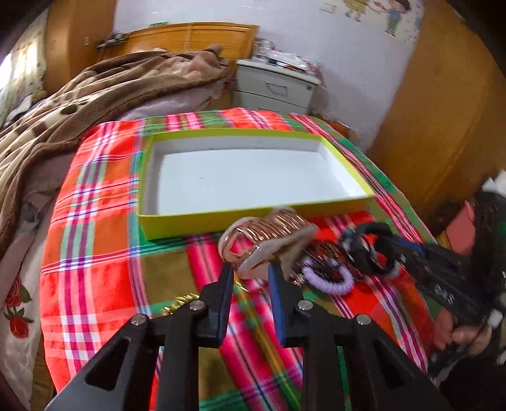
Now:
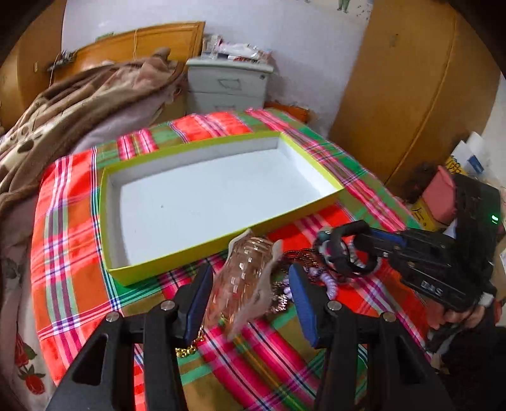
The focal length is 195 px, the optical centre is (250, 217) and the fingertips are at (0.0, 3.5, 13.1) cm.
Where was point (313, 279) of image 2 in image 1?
[333, 269]
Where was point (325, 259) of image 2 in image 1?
[346, 253]
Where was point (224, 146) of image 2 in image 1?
[267, 138]
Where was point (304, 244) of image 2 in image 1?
[329, 237]
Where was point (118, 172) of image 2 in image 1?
[164, 142]
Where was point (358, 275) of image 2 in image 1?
[375, 276]
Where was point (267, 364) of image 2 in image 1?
[274, 344]
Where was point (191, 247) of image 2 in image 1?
[223, 211]
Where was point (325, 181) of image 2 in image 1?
[356, 184]
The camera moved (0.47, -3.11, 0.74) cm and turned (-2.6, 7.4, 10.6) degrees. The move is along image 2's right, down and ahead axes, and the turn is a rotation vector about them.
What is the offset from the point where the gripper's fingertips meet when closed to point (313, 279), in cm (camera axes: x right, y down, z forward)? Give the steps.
Match in image 1: (333, 269)
Lens distortion: small
Corrected for the turn = (333, 269) rotated by (2.6, -7.4, -10.6) degrees = (311, 245)
Shift in y = 245 - 279 = -34 px
Pixels from centre = 245 - 217 = 28 px
Depth = (focal length * move down - pixels from centre * move ahead) / shift = (195 * (-3.11) - 28 * 0.74) / (-34) = (-606.45 - 20.72) / (-34) = -627.17 / (-34) = 18.4 cm
Right of the camera ≈ 6.5 cm
Down from the camera ≈ 6.4 cm
From the fingertips = (right, down, depth) - fingertips = (6.5, 6.4, 18.4) - (0.0, 3.5, 13.1) = (6.5, 2.9, 5.3) cm
If I closed now, would that point be between the fingertips? no
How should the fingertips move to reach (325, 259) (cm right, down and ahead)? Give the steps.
Match in image 1: (346, 253)
Lens distortion: large, but it has little effect on this depth
Corrected for the turn = (346, 253) rotated by (2.6, -7.4, -10.6) degrees = (320, 227)
Shift in y = 227 - 259 = -32 px
Pixels from centre = 227 - 217 = 10 px
Depth = (focal length * move down - pixels from centre * move ahead) / shift = (195 * (-3.11) - 10 * 0.74) / (-32) = (-606.45 - 7.4) / (-32) = -613.85 / (-32) = 19.2 cm
Right of the camera ≈ 8.0 cm
Down from the camera ≈ 4.4 cm
From the fingertips = (right, down, depth) - fingertips = (8.0, 4.4, 19.2) - (0.0, 3.5, 13.1) = (8.0, 0.9, 6.1) cm
If I closed now, would that point be between the fingertips? no
